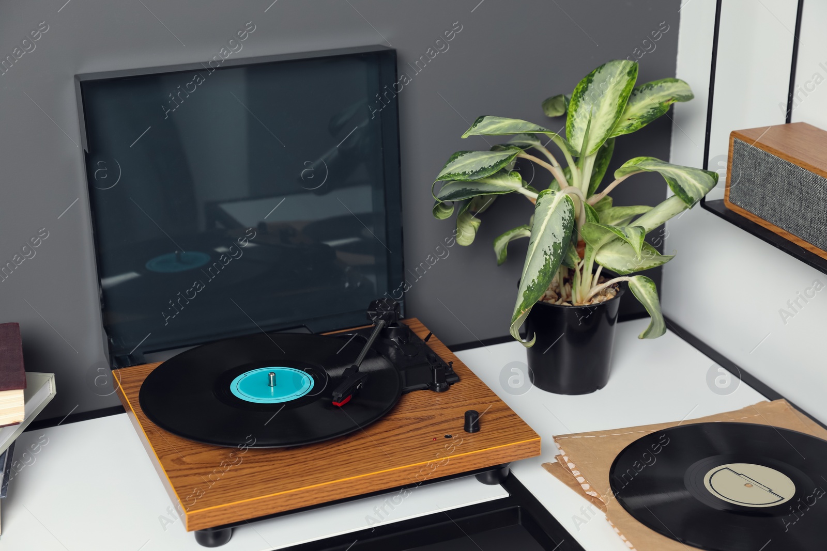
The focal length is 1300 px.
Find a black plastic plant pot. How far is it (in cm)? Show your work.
Location: (572, 345)
Opposite edges: (544, 390), (621, 289)
Span in pixels = sqrt((621 - 544)^2 + (390 - 289)^2) = 127 px
Real span ≈ 16.1 cm
Depth = focal length * real span / span in pixels = 1300 * 16.1 / 127 = 164.8 cm
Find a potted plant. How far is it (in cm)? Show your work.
Location: (576, 219)
Opposite edges: (558, 392), (593, 70)
Span in pixels = sqrt((593 - 558)^2 + (392 - 70)^2) = 324 px
Real span ≈ 40.1 cm
Depth = focal length * real span / span in pixels = 1300 * 40.1 / 324 = 160.9 cm
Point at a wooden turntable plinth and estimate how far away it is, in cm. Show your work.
Location: (333, 460)
Opposite edges: (161, 473), (527, 427)
Span in pixels = sqrt((527 - 161)^2 + (473 - 427)^2) = 369 px
Real span ≈ 40.4 cm
Depth = focal length * real span / span in pixels = 1300 * 40.4 / 369 = 142.3 cm
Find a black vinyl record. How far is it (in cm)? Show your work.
Location: (248, 402)
Opposite edges: (139, 397), (399, 382)
Span in pixels = sqrt((399 - 139)^2 + (397 - 382)^2) = 260 px
Real span ≈ 30.1 cm
Depth = focal length * real span / span in pixels = 1300 * 30.1 / 260 = 150.5 cm
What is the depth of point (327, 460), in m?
1.408
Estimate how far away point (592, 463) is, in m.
1.461
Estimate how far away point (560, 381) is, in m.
1.661
